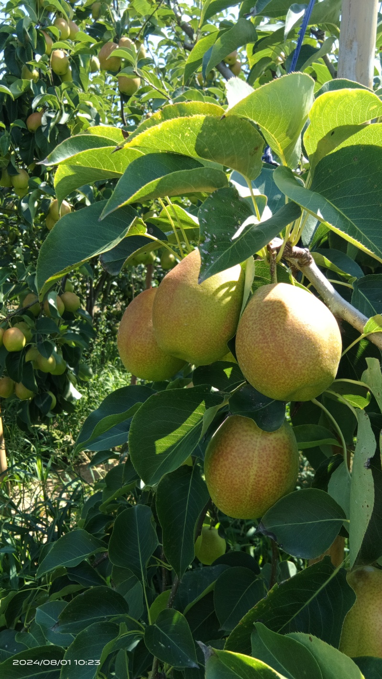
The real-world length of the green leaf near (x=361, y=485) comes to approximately 10.3 cm.
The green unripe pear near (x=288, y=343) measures 7.1 cm across.
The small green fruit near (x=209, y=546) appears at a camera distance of 87.7 cm.
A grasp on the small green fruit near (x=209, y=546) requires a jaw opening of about 4.5 cm.
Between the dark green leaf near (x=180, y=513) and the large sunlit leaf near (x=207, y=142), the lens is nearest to the large sunlit leaf.
